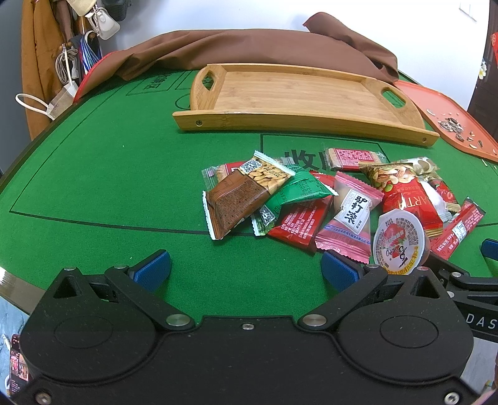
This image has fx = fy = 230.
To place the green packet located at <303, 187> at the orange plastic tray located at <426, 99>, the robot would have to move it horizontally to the right in the image.
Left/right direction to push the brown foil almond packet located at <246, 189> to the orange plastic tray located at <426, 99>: right.
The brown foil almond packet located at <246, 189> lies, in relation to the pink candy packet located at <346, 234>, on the left side of it in the image.
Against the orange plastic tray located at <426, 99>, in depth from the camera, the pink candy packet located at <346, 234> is closer.
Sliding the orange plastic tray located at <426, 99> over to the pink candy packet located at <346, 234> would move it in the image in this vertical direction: down.
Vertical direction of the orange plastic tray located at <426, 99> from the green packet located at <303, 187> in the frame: up
